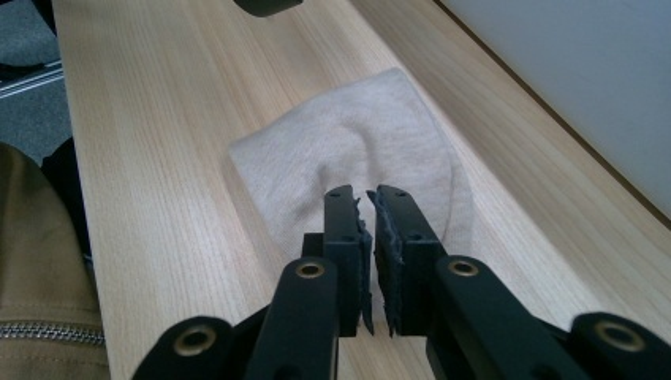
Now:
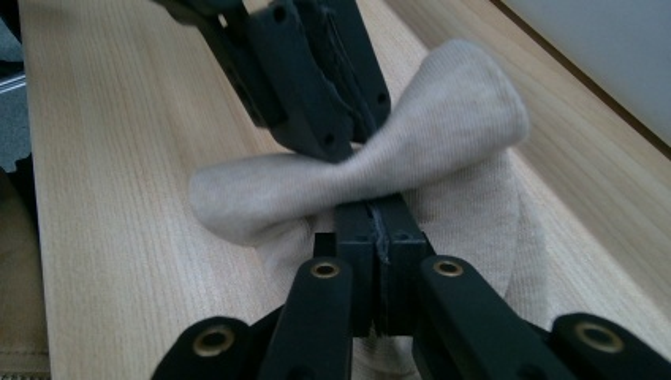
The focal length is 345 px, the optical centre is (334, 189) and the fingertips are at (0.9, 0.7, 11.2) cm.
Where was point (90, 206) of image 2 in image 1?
[125, 188]
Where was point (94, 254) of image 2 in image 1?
[130, 227]
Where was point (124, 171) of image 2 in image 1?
[151, 161]
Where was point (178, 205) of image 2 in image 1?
[195, 187]
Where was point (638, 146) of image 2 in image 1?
[566, 143]
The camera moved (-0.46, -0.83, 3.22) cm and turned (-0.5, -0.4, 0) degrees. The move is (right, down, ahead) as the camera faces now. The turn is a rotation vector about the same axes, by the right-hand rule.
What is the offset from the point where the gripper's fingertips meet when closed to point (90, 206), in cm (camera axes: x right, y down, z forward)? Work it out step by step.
In image 1: (125, 188)
Lens distortion: small
Without the rotation = (125, 188) rotated by (0.5, 0.4, 0) degrees = (128, 185)
Disparity in x = 128 - 90 = 38 px
Pixels from centre = 128 - 334 = -206 px
Depth = (focal length × move right - pixels from centre × move ahead) / disparity = (345 × (-0.46) - (-206) × 3.22) / 38 = (-158.7 - (-663.32)) / 38 = 504.62 / 38 = 13.3 cm
Right of the camera = (x - centre x) × depth / focal length = (90 - 334) × 13.3 / 345 = -9.4 cm
Down from the camera = (y - centre y) × depth / focal length = (206 - 189) × 13.3 / 345 = 0.7 cm
Offset = (right, down, depth) - fingertips = (-9.4, 0.7, 13.3) - (0.9, 0.7, 11.2) = (-10.3, 0.0, 2.1) cm
Is that point where the fingertips would close? no
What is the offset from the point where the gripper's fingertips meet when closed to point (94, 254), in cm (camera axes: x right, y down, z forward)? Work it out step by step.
In image 1: (130, 227)
Lens distortion: small
Without the rotation = (130, 227) rotated by (0.5, 0.4, 0) degrees = (133, 224)
Disparity in x = 133 - 94 = 39 px
Pixels from centre = 133 - 334 = -201 px
Depth = (focal length × move right - pixels from centre × move ahead) / disparity = (345 × (-0.46) - (-201) × 3.22) / 39 = (-158.7 - (-647.22)) / 39 = 488.52 / 39 = 12.5 cm
Right of the camera = (x - centre x) × depth / focal length = (94 - 334) × 12.5 / 345 = -8.7 cm
Down from the camera = (y - centre y) × depth / focal length = (254 - 189) × 12.5 / 345 = 2.4 cm
Offset = (right, down, depth) - fingertips = (-8.7, 2.4, 12.5) - (0.9, 0.7, 11.2) = (-9.6, 1.7, 1.3) cm
Is that point where the fingertips would close? no
